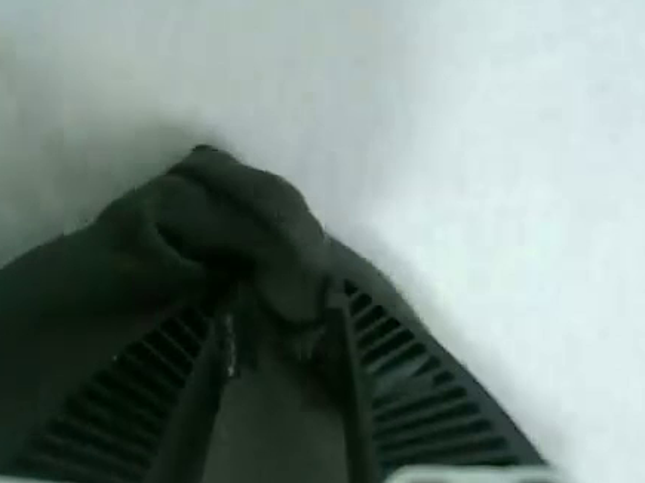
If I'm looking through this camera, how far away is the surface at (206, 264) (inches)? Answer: 5.0 inches
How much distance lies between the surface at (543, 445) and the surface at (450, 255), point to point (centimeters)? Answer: 5.4 centimeters
